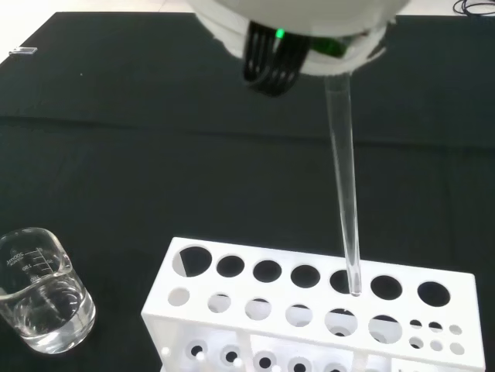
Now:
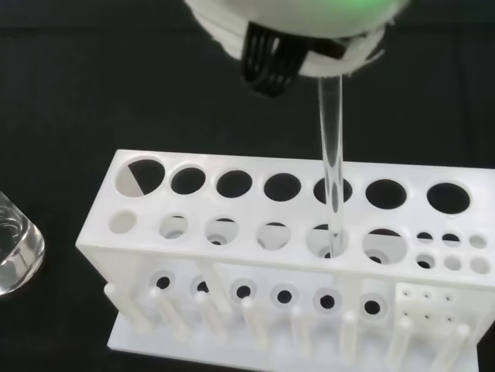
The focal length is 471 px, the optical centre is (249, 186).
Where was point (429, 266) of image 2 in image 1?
[419, 347]
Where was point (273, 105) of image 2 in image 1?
[290, 203]
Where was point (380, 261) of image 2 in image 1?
[381, 341]
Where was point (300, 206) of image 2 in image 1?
[319, 293]
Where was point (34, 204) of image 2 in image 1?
[87, 276]
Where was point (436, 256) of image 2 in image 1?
[424, 340]
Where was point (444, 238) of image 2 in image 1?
[430, 325]
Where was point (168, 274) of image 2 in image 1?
[201, 344]
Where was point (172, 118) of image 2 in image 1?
[206, 209]
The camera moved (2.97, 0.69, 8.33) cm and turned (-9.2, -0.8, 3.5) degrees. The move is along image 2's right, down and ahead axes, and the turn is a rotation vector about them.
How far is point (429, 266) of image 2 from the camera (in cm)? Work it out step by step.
Same point in image 1: (419, 347)
Lens distortion: small
Corrected for the turn = (419, 347) rotated by (9.2, 0.8, -3.5) degrees = (427, 257)
Disparity in y = 257 − 266 = -9 px, too small to triangulate
Estimated depth ≈ 24.1 cm
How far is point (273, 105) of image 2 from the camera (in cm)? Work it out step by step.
Same point in image 1: (290, 203)
Lens distortion: small
Corrected for the turn = (290, 203) rotated by (9.2, 0.8, -3.5) degrees = (296, 124)
Disparity in x = 296 − 273 = 23 px
Pixels from centre = 296 − 249 = 47 px
Depth = (focal length × move right − pixels from centre × move ahead) ÷ disparity = (471 × 2.97 − 47 × 8.33) ÷ 23 = (1398.87 − 391.51) ÷ 23 = 1007.36 ÷ 23 = 43.8 cm
